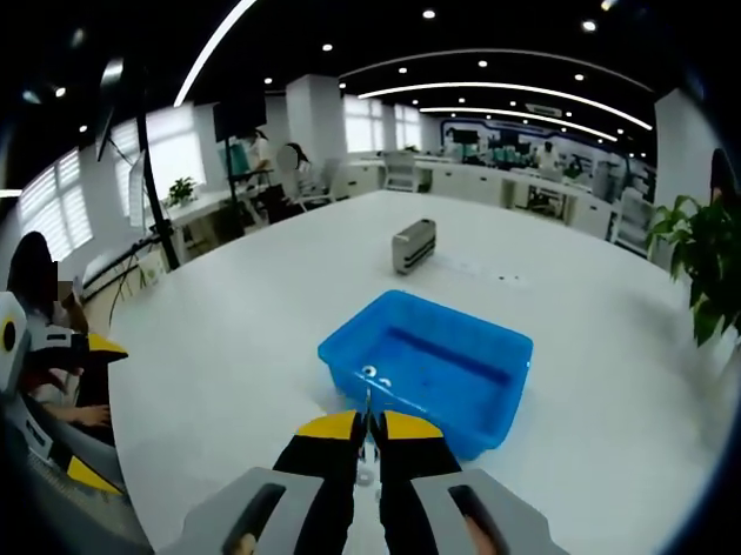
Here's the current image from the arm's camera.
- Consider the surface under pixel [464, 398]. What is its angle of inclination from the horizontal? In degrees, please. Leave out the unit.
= 0
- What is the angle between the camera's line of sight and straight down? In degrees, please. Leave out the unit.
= 60
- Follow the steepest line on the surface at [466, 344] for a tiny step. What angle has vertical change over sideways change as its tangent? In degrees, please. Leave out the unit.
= 81
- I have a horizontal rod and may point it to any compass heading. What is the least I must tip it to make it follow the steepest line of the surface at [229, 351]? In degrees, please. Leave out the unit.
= 0
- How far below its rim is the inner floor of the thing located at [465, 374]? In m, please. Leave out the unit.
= 0.050
